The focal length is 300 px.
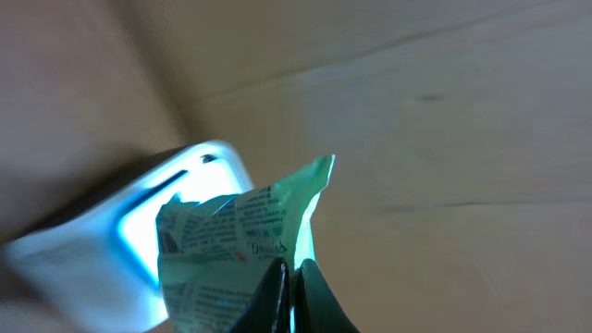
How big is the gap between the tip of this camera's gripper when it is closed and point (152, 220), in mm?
119

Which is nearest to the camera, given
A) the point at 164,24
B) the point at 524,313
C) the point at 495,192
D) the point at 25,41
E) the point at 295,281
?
the point at 295,281

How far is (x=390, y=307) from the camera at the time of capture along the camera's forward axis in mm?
362

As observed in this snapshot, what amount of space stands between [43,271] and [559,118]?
13.88 inches

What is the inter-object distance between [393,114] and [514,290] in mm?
216

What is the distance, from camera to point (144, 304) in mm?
190

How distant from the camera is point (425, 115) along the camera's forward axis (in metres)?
0.238

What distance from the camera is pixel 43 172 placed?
0.188 m

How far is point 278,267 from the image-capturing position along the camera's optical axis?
0.278 feet

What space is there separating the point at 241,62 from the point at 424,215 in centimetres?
22.2

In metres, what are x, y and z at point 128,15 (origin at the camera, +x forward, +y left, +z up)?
(0.253, 0.140, 0.127)

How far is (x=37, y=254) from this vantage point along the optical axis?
17.7 centimetres

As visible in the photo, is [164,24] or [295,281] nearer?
[295,281]

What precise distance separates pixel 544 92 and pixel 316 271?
220 mm

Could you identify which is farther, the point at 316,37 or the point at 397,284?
the point at 397,284

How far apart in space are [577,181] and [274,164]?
251 millimetres

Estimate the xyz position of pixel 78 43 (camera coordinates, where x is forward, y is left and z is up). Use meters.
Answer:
(0.215, 0.156, 0.088)

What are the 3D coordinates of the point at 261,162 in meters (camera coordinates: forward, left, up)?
(0.319, 0.034, 0.003)

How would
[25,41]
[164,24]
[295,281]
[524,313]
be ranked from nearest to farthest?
[295,281] < [25,41] < [164,24] < [524,313]

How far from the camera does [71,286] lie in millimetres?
193

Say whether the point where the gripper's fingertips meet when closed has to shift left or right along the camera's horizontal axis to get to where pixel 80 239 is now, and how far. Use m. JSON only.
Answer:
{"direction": "left", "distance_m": 0.120}

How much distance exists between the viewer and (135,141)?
0.245 metres

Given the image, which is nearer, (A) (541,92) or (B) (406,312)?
(A) (541,92)

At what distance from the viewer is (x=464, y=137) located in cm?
23.6

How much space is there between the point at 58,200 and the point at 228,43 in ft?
0.583

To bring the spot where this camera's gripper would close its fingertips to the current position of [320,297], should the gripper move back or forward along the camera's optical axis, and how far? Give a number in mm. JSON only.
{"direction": "back", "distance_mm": 27}

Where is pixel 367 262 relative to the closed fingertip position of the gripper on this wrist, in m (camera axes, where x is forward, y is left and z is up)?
(0.243, -0.084, -0.075)
